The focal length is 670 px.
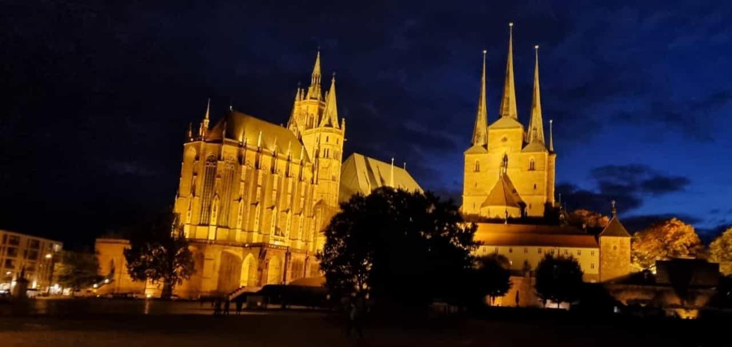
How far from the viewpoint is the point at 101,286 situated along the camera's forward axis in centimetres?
7562

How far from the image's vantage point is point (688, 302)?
2739 inches

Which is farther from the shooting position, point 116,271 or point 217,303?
point 116,271

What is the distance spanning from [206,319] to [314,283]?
46771mm

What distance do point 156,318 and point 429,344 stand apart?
14.7m

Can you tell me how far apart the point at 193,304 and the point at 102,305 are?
13117 mm

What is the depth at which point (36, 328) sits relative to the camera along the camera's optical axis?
21672 millimetres

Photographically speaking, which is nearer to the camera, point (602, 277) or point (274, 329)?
point (274, 329)

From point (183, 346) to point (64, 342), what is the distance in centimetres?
304

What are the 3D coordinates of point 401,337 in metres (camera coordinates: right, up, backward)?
(1.31, -6.13, -25.14)

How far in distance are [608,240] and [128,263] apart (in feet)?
179

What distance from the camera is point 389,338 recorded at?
2425cm

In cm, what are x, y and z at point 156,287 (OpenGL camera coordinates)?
(-2307, -1256, -7431)

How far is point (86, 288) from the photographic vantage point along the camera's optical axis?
76938 mm

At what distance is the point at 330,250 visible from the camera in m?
48.9

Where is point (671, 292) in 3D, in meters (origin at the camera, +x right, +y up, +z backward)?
(31.78, -12.37, -70.00)

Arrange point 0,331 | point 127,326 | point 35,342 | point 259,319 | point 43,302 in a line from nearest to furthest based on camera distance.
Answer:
point 35,342
point 0,331
point 127,326
point 259,319
point 43,302

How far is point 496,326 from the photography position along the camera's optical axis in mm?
37375

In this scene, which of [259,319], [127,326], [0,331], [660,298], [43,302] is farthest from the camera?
[660,298]

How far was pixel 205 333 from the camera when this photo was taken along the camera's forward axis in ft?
74.6

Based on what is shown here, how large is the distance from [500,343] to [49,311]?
2215cm

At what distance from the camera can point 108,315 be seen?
31.4m

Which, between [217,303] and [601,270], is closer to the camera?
[217,303]
